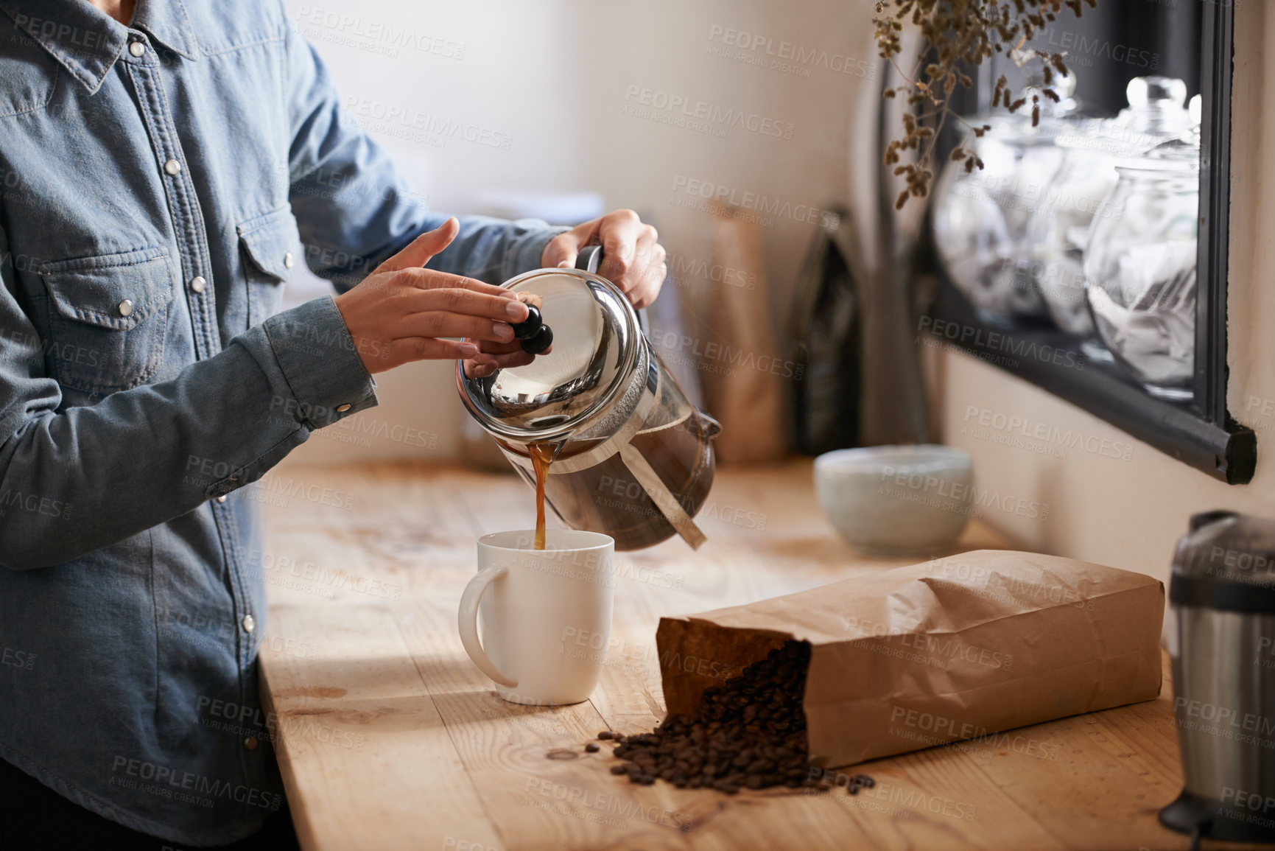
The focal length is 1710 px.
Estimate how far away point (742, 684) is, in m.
0.99
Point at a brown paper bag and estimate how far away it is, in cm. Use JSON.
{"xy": [938, 650], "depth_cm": 94.1}
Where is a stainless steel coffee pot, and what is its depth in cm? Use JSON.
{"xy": [596, 412], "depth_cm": 100.3}
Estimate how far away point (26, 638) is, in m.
1.05
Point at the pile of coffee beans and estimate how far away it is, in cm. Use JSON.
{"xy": [733, 734], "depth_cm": 96.1}
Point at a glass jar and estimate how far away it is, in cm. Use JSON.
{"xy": [1147, 267], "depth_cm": 117.7}
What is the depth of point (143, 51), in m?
1.07
